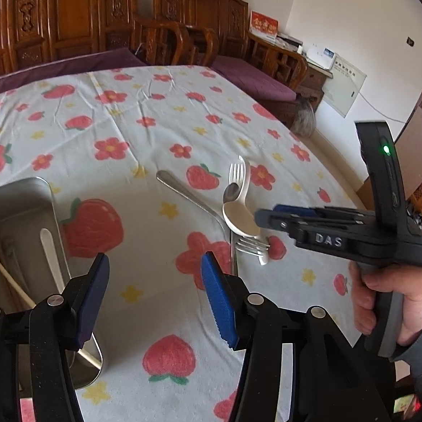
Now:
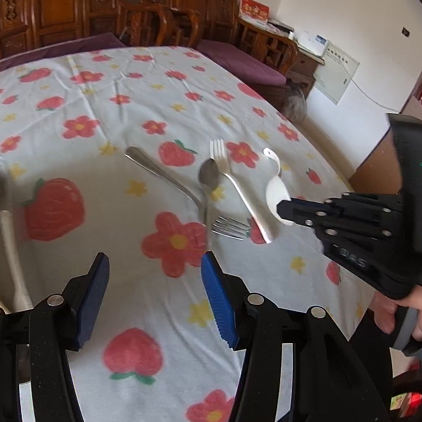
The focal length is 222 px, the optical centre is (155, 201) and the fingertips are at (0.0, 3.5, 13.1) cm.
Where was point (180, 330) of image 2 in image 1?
[210, 335]
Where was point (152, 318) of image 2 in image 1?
[187, 326]
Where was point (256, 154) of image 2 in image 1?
[273, 176]
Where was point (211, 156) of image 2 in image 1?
[234, 180]
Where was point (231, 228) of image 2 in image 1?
[252, 246]
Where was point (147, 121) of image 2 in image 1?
[174, 145]
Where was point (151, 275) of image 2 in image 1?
[185, 289]
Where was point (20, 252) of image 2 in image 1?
[64, 269]
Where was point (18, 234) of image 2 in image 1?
[62, 252]
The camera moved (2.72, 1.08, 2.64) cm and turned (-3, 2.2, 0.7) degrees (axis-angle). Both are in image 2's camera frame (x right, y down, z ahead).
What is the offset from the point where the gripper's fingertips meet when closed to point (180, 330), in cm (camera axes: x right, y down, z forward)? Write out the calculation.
Match in image 1: (210, 335)
Lens distortion: too large to triangulate
Estimated depth ≈ 16.9 cm
Right of the camera ≈ 2.1 cm
Down from the camera ≈ 11.1 cm
From the fingertips = (right, down, depth) - fingertips = (2.1, 11.1, 16.9) - (0.0, 3.5, 13.1) = (2.1, 7.6, 3.8) cm
Between the fingers? no
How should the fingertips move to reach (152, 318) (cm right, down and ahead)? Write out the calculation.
Match in image 1: (187, 326)
Lens distortion: too large to triangulate
Estimated depth ≈ 17.3 cm
Right of the camera ≈ -0.3 cm
Down from the camera ≈ 10.0 cm
From the fingertips = (right, down, depth) - fingertips = (-0.3, 10.0, 17.3) - (0.0, 3.5, 13.1) = (-0.3, 6.5, 4.2) cm
Between the fingers? no
